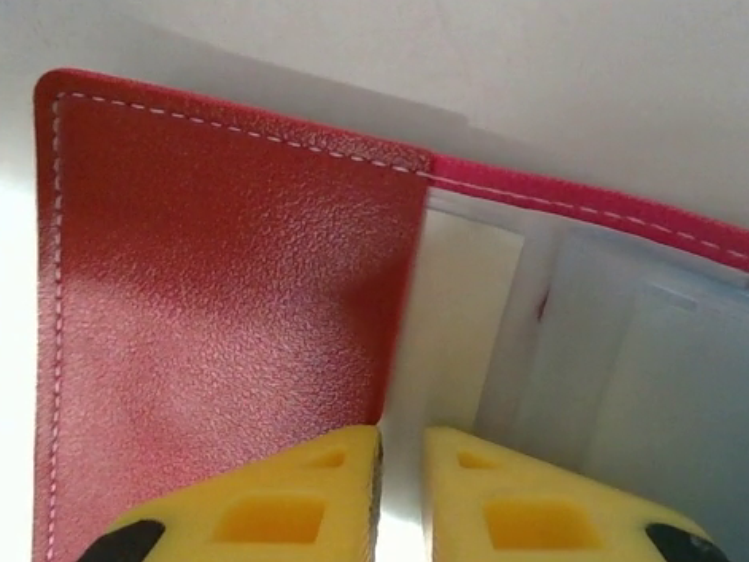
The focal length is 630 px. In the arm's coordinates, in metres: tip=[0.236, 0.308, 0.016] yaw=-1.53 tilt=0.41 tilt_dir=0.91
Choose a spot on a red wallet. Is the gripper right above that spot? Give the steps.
Red wallet: pixel (228, 245)
Spot straight below the gripper: (401, 454)
Error right in the picture ≈ -0.026 m
Error up in the picture ≈ 0.031 m
Picture right, in the arm's axes = (cos(yaw), sin(yaw)) = (cos(-1.53), sin(-1.53)) = (0.041, -0.999)
Picture up, in the arm's axes = (-sin(yaw), cos(yaw)) = (0.999, 0.041)
Move = error right · picture right + error up · picture up = -0.026 · (0.041, -0.999) + 0.031 · (0.999, 0.041) = (0.030, 0.027) m
Goal = tip + move = (0.236, 0.308) + (0.030, 0.027) = (0.266, 0.335) m
Length of the move = √(0.030² + 0.027²) = 0.040 m
Lined up (within 0.02 m)? 0.040 ≥ 0.02, so no
